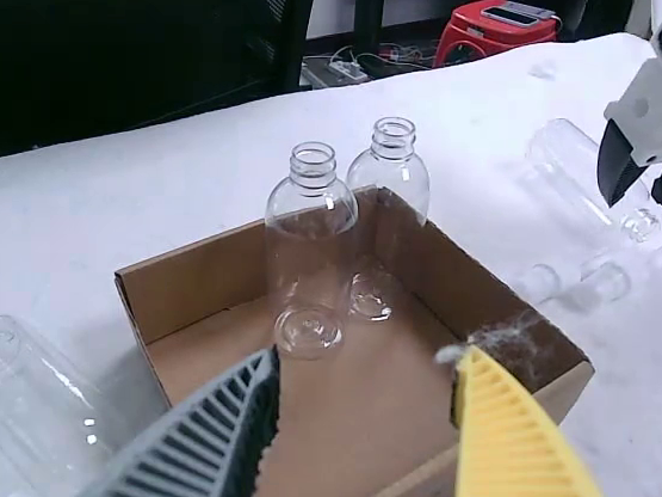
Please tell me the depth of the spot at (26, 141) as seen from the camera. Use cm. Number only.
54.1

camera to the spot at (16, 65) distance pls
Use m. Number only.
0.494

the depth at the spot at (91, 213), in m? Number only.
0.376

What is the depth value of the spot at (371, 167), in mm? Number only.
253

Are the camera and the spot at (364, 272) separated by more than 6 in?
yes

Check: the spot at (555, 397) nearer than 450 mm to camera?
yes

